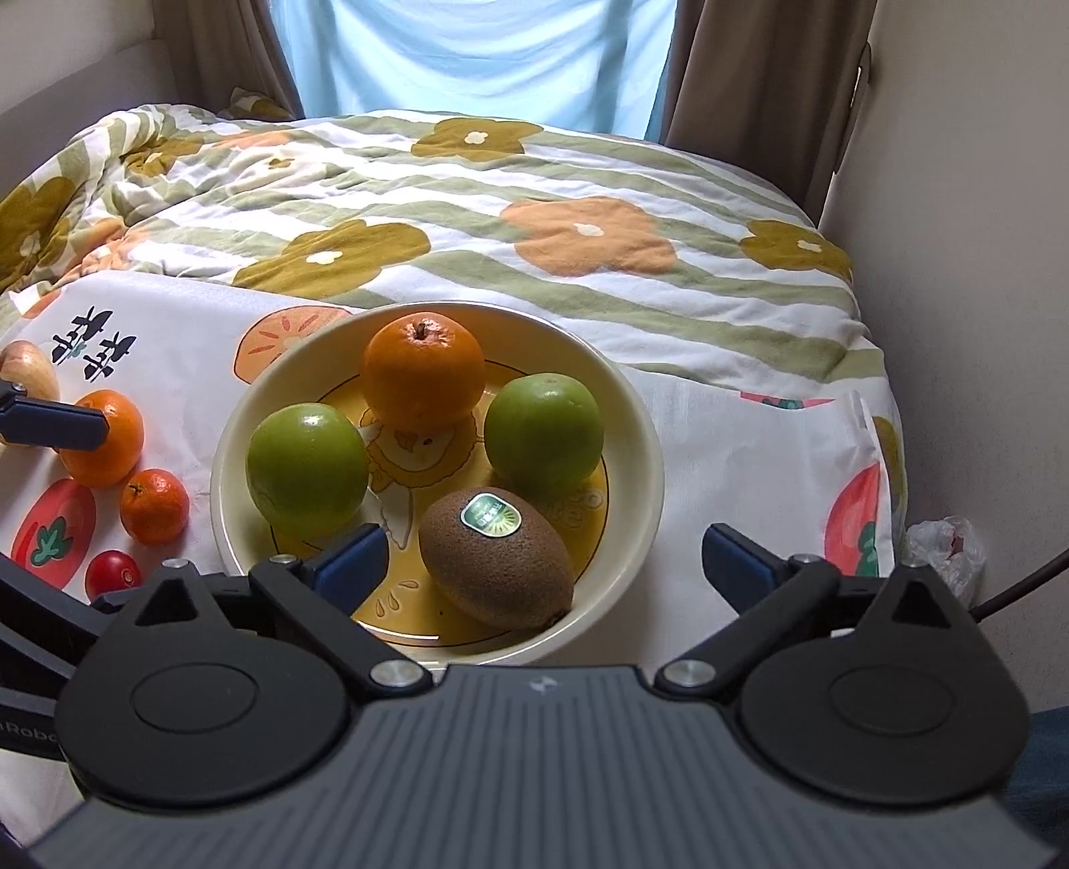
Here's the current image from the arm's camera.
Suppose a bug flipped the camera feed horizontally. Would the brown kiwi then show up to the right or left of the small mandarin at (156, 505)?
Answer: Left
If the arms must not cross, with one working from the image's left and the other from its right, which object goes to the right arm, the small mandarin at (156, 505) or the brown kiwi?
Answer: The brown kiwi
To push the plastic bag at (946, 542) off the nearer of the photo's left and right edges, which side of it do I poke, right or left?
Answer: Left
